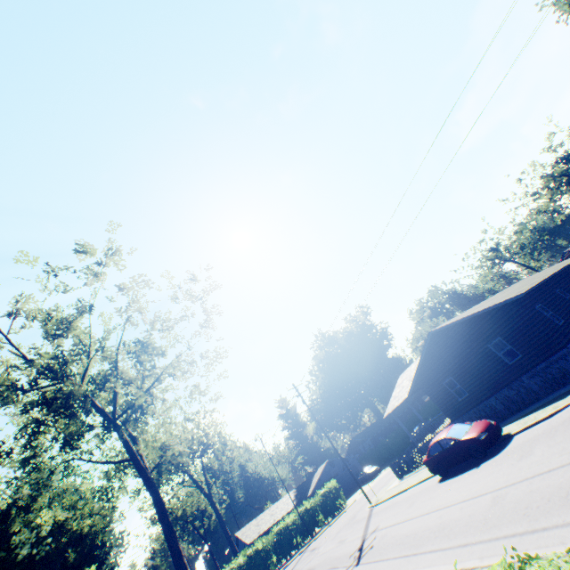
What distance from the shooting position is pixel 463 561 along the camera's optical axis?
7.59 metres

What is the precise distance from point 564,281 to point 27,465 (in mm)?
40347

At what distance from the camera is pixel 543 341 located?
16922mm

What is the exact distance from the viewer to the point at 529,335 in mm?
17422

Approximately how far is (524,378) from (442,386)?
747 centimetres

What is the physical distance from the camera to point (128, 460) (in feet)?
57.4

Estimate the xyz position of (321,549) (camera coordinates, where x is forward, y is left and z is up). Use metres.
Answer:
(22.86, -2.89, -21.18)

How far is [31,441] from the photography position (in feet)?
57.7

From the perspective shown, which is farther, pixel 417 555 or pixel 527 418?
pixel 527 418

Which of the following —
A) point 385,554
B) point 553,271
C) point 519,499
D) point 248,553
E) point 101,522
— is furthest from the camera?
point 101,522

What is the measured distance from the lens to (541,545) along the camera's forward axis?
19.9 feet

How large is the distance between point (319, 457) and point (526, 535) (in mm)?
68490

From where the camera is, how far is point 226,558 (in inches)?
2685

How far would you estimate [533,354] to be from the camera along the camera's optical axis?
1742 centimetres

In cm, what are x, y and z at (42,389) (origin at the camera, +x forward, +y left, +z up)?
(1733, 1476, -636)

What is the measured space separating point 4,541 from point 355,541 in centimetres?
5455

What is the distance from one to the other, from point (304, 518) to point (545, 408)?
31397mm

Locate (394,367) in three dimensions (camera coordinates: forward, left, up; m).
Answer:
(68.12, -26.29, -19.69)

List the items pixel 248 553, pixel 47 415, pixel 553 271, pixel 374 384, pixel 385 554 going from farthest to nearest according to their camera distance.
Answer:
pixel 374 384 → pixel 248 553 → pixel 553 271 → pixel 47 415 → pixel 385 554

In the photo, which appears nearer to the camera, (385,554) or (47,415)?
(385,554)

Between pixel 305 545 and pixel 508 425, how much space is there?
1060 inches

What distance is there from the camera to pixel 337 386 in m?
71.2
